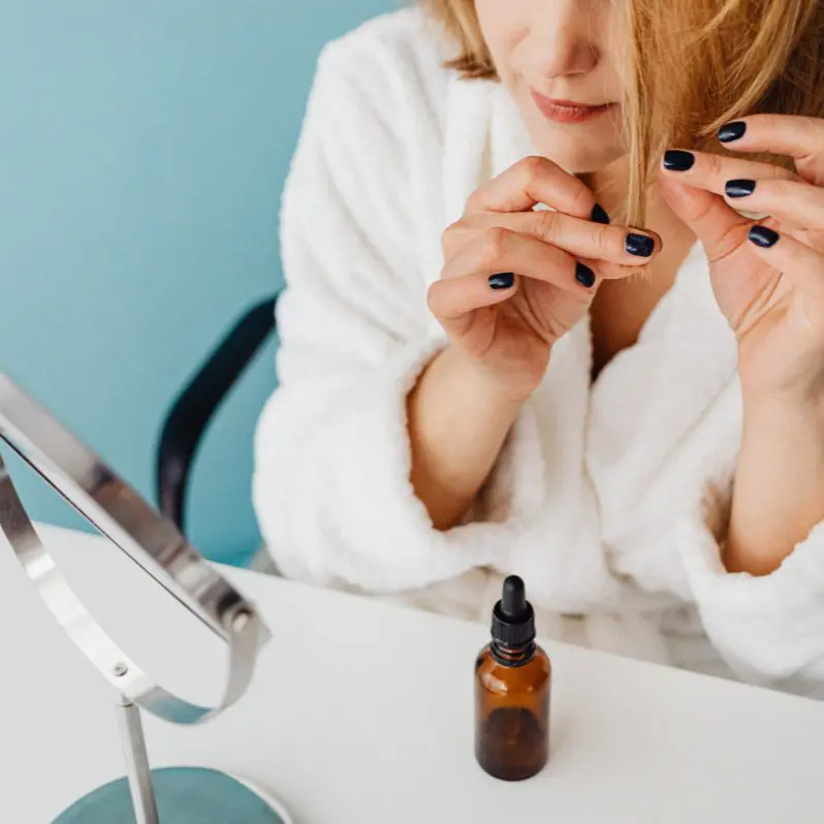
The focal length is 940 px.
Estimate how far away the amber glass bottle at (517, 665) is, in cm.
52.1
